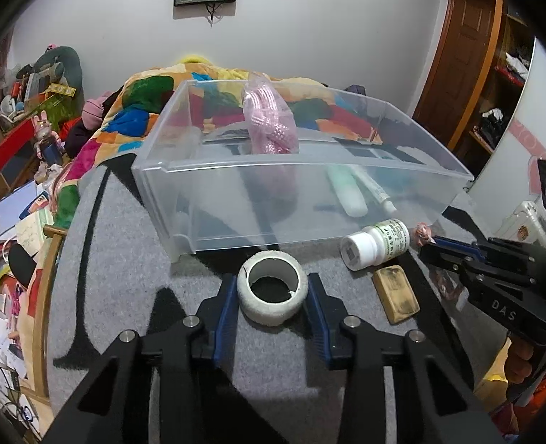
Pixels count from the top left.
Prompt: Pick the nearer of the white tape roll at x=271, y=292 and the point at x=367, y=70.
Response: the white tape roll at x=271, y=292

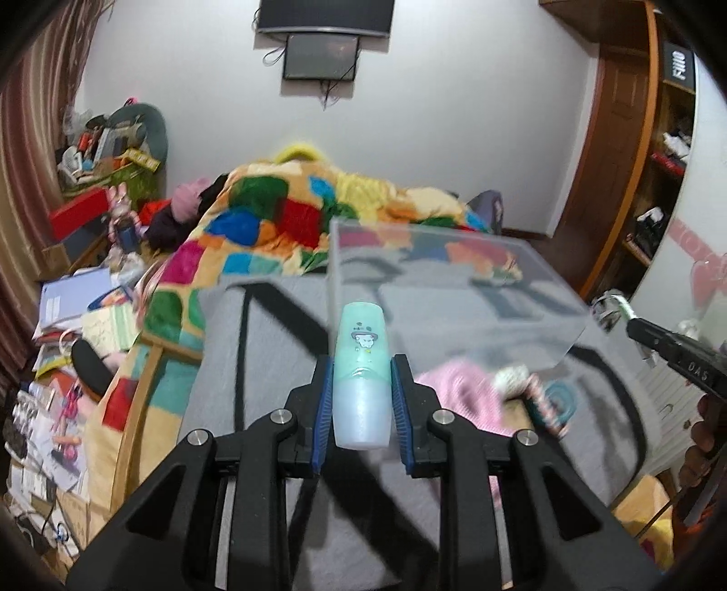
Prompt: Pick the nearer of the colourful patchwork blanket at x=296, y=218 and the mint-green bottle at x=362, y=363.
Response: the mint-green bottle

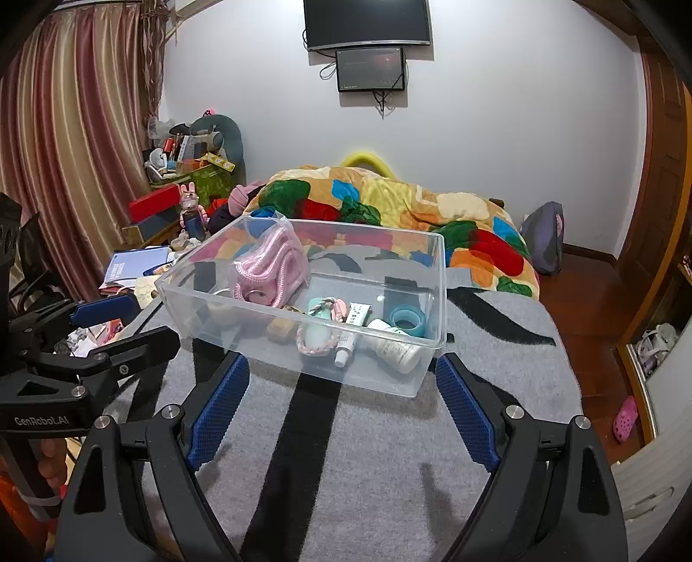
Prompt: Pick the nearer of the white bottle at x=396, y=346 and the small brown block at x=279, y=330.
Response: the white bottle

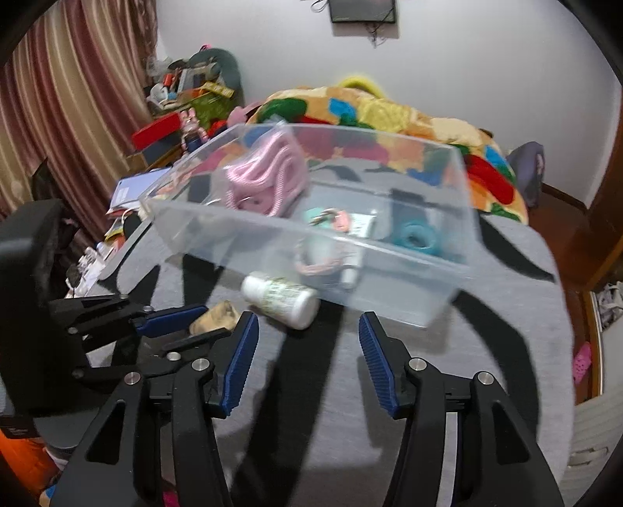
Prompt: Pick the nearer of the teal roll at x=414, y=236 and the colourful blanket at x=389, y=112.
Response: the teal roll

